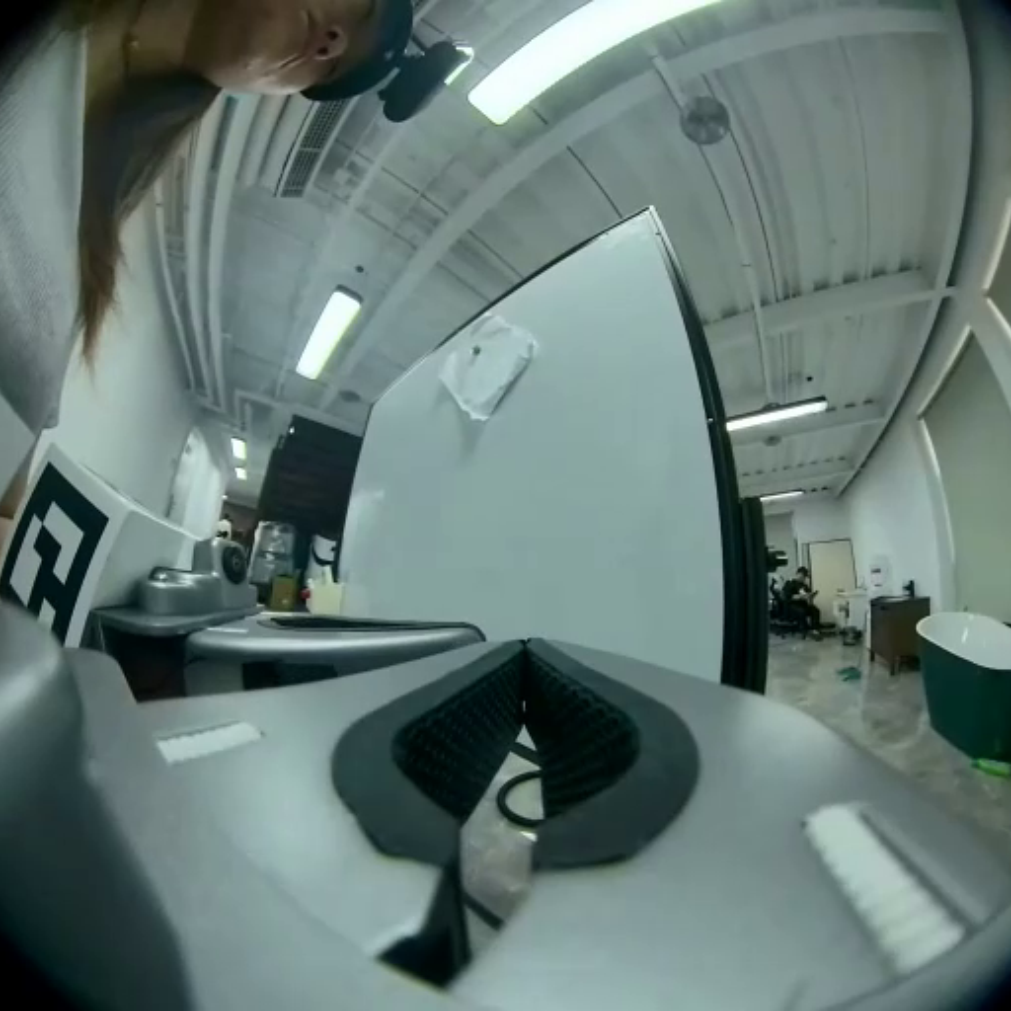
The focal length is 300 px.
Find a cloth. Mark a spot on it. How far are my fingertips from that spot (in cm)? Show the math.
Where the fingertips would meet: at (509, 641), depth ≈ 10.7 cm
Cloth: at (486, 368), depth ≈ 55.7 cm
Ahead = object depth - fingertip depth = 55.7 - 10.7 = 45.0 cm
Right of the fingertips ≈ -7.4 cm
Down from the fingertips ≈ -31.4 cm
Total distance = √(ahead² + right² + down²) = √(45.0² + (-7.4)² + (-31.4)²) = 55.4 cm
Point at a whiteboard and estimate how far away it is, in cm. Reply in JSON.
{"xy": [549, 494], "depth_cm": 39.1}
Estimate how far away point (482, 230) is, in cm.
125.3
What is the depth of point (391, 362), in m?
2.339
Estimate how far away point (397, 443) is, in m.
0.815
